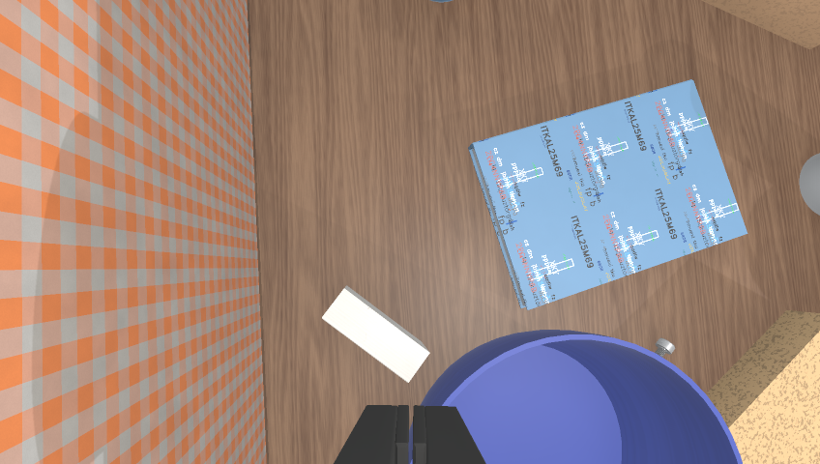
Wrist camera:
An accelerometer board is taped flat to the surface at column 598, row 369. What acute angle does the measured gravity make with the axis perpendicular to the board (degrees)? 70
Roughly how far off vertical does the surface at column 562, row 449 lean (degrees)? 90
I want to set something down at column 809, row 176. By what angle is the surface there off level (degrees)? 90
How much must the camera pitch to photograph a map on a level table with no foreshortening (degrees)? 8
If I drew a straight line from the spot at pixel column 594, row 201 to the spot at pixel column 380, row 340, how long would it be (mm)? 178
